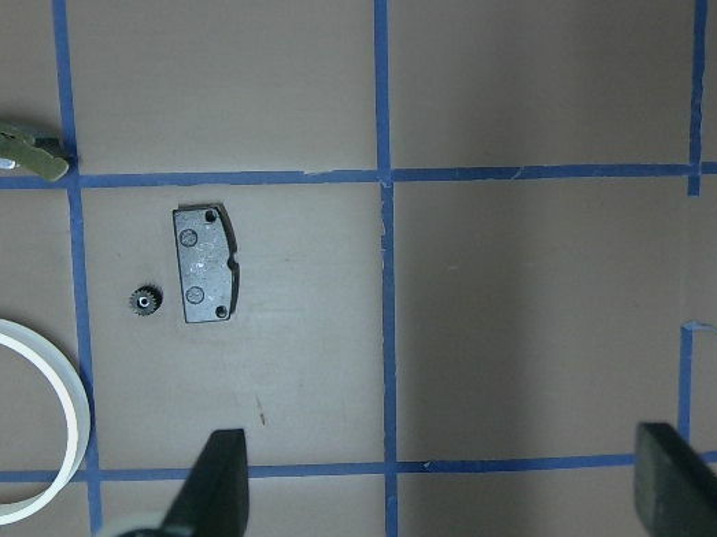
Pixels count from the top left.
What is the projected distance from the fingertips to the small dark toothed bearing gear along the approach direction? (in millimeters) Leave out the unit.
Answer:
329
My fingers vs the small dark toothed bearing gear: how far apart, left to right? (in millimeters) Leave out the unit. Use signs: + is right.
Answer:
-204
